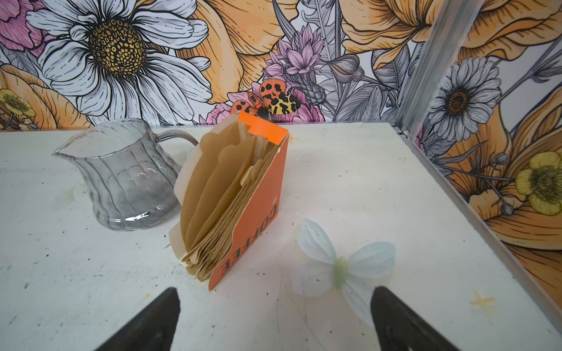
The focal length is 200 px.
1. teleop check: sideways distance from claw to the coffee filters located at (219, 194)?
1. 46mm to the left
2. 46mm to the right
1. 46mm to the left
2. How far to go forward till I'm level with the coffee filters located at (219, 194)?
1. 187mm
2. 39mm
3. 86mm
3. 86mm
3. What vertical jog, in the tool frame, puts the fingertips in line with the coffee filters located at (219, 194) (mm)?
5mm up
